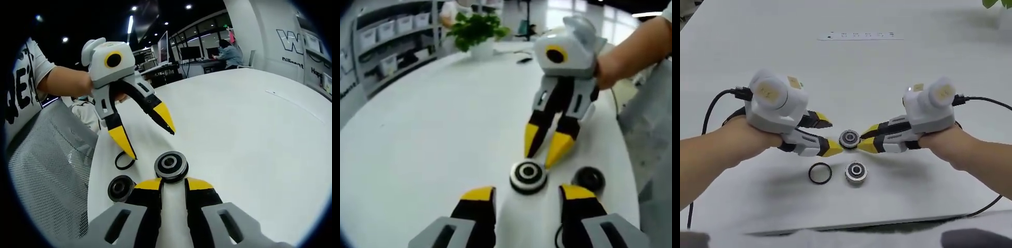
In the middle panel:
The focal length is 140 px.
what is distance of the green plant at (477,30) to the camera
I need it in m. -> Looks like 0.582 m.
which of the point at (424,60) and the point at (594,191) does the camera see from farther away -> That's the point at (424,60).
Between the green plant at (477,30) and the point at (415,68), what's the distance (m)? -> About 2.127 m.
